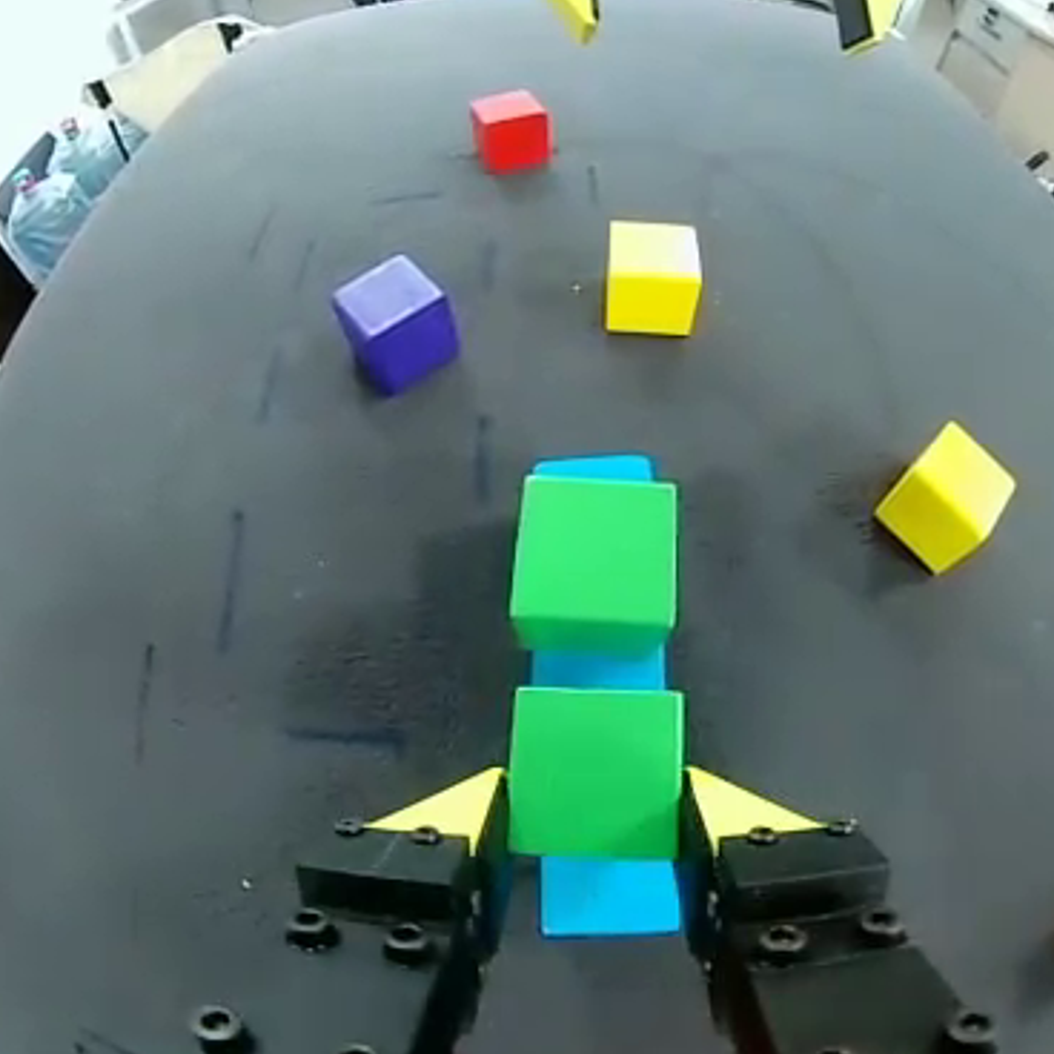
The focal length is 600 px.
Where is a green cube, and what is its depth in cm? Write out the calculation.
Position in the image: (594, 751)
Endpoints: (505, 774), (683, 774)
Size in the image = 683 - 505 = 178 px
Real size ≈ 2.9 cm
Distance from the camera = focal length * real size / size in the image = 600 * 2.9 / 178 = 9.8 cm
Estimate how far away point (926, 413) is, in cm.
20.2
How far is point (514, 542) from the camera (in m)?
0.178
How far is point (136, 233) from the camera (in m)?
0.243
